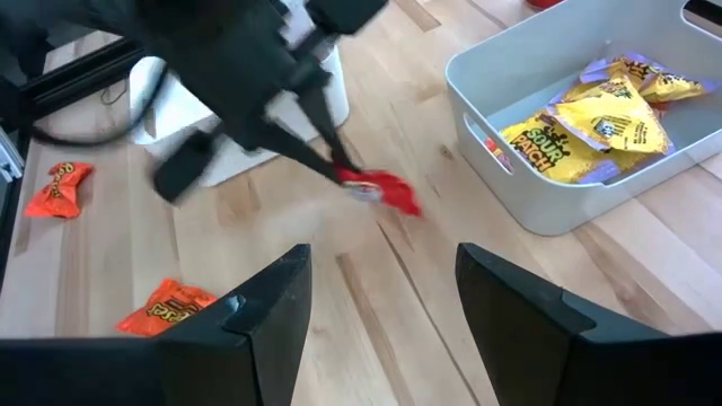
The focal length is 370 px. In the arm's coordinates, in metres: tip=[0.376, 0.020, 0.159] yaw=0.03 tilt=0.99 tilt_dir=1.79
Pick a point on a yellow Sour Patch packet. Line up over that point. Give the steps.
Yellow Sour Patch packet: at (555, 151)
Spot straight below the gripper: (444, 365)
Error right in the image ≈ 0.100 m
Error up in the image ≈ 0.135 m
Image right, in the arm's axes = (cos(yaw), sin(yaw)) = (cos(0.03), sin(0.03)) = (1.000, 0.030)
Image up, in the arm's axes = (-sin(yaw), cos(yaw)) = (-0.030, 1.000)
Move = error right × image right + error up × image up = 0.100 × (1.000, 0.030) + 0.135 × (-0.030, 1.000) = (0.096, 0.138) m
Target = tip + move = (0.376, 0.020) + (0.096, 0.138) = (0.472, 0.158) m
Distance to move = √(0.096² + 0.138²) = 0.168 m
Lined up to begin with (within 0.02 m)? 0.168 ≥ 0.02, so no
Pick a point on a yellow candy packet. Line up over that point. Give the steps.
Yellow candy packet: at (610, 117)
Spot straight below the gripper: (444, 365)
Error right in the image ≈ 0.133 m
Error up in the image ≈ 0.139 m
Image right, in the arm's axes = (cos(yaw), sin(yaw)) = (cos(0.03), sin(0.03)) = (1.000, 0.030)
Image up, in the arm's axes = (-sin(yaw), cos(yaw)) = (-0.030, 1.000)
Move = error right × image right + error up × image up = 0.133 × (1.000, 0.030) + 0.139 × (-0.030, 1.000) = (0.129, 0.143) m
Target = tip + move = (0.376, 0.020) + (0.129, 0.143) = (0.505, 0.163) m
Distance to move = √(0.129² + 0.143²) = 0.193 m
Lined up to begin with (within 0.02 m)? 0.193 ≥ 0.02, so no
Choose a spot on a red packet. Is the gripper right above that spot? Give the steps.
Red packet: at (53, 203)
Spot straight below the gripper: (444, 365)
Error right in the image ≈ -0.383 m
Error up in the image ≈ 0.168 m
Image right, in the arm's axes = (cos(yaw), sin(yaw)) = (cos(0.03), sin(0.03)) = (1.000, 0.030)
Image up, in the arm's axes = (-sin(yaw), cos(yaw)) = (-0.030, 1.000)
Move = error right × image right + error up × image up = -0.383 × (1.000, 0.030) + 0.168 × (-0.030, 1.000) = (-0.388, 0.157) m
Target = tip + move = (0.376, 0.020) + (-0.388, 0.157) = (-0.012, 0.177) m
Distance to move = √((-0.388)² + 0.157²) = 0.419 m
Lined up (within 0.02 m)? 0.419 ≥ 0.02, so no
